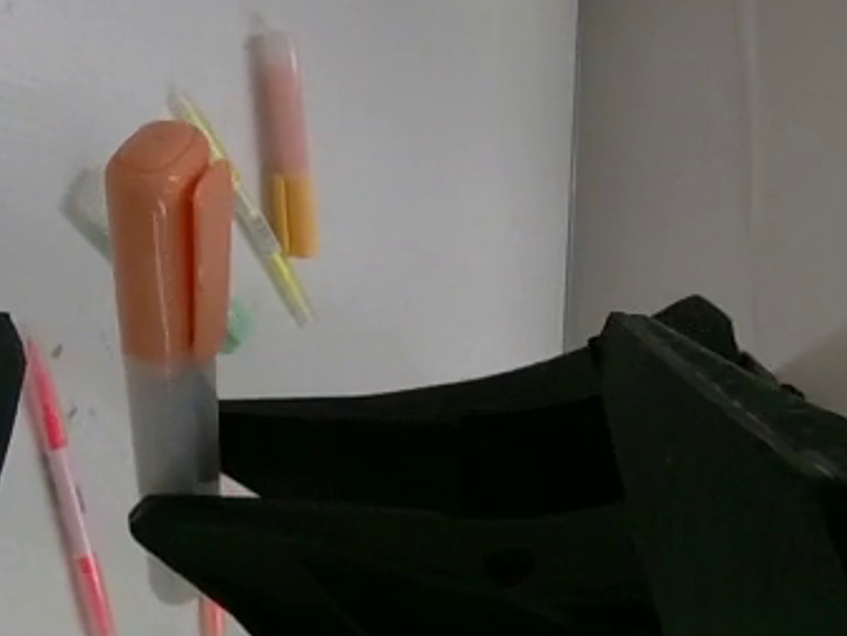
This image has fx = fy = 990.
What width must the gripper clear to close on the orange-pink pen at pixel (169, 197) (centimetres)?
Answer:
Close to 2.1 cm.
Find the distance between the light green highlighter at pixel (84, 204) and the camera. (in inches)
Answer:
I'd estimate 16.0 in.
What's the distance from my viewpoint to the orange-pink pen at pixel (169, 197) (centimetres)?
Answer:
Somewhere near 16.2 cm.
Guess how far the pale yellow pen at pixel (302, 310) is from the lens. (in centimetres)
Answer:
Roughly 53.5 cm from the viewpoint.
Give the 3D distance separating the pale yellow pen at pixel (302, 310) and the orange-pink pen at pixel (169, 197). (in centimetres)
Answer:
I'd say 37.6 cm.
